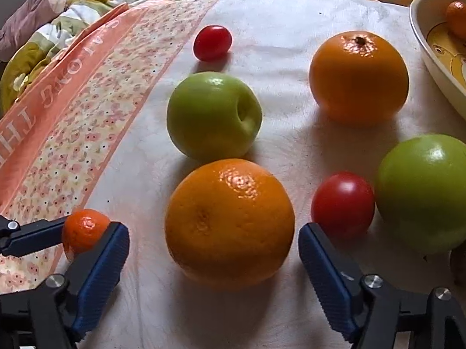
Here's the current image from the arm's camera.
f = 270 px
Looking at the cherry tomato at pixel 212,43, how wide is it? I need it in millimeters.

32 millimeters

